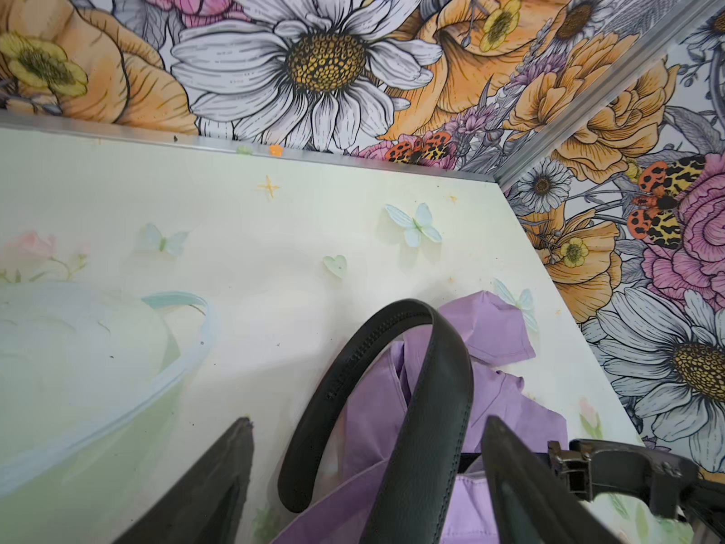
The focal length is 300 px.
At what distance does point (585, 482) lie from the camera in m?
0.225

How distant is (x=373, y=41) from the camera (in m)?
0.384

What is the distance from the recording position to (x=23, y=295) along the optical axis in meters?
0.256

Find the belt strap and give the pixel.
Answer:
(440, 400)

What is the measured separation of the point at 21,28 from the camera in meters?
0.273

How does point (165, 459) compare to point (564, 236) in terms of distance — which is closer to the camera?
point (165, 459)

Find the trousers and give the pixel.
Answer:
(505, 390)

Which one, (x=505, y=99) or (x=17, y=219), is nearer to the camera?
(x=17, y=219)

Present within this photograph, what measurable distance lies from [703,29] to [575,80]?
0.615 feet

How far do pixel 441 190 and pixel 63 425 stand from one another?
605 mm

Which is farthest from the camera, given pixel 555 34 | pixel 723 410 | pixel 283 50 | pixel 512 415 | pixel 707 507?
pixel 723 410

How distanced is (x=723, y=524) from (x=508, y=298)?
392mm

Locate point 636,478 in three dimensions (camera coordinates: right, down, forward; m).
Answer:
(0.203, 0.142, 0.222)

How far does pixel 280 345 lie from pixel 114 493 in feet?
0.521

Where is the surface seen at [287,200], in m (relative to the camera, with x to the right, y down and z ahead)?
(-0.103, -0.093, 0.425)

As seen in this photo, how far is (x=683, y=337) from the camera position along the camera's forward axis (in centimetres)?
55.2

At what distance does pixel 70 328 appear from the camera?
0.858 ft

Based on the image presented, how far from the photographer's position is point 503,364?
1.549ft

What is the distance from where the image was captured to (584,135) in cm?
65.3
